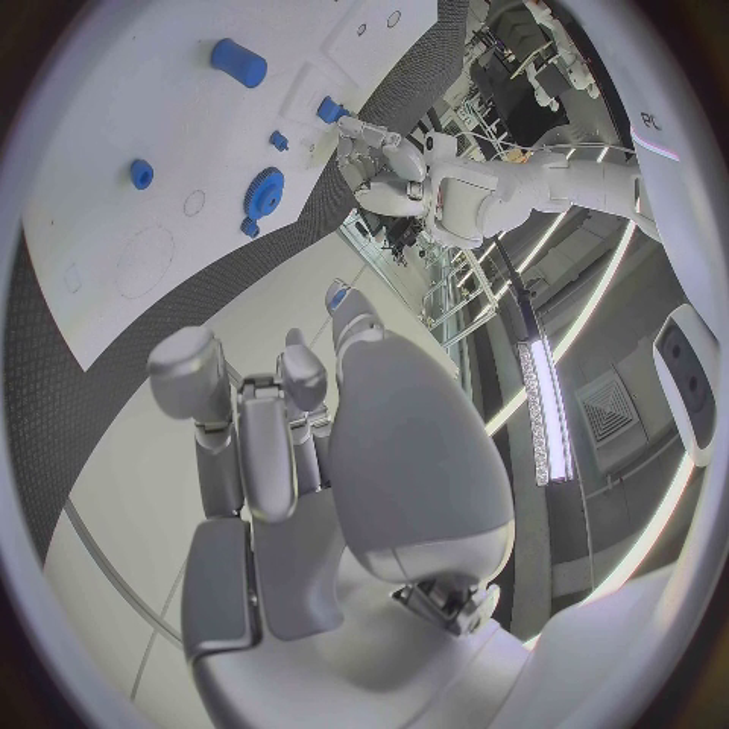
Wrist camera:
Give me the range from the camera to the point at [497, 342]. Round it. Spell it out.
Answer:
two hundred twenty-one centimetres
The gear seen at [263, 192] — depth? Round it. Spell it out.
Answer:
twenty centimetres
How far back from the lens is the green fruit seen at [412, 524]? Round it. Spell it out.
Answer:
green fruit not found
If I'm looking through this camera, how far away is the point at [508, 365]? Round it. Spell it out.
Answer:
one hundred ninety-nine centimetres
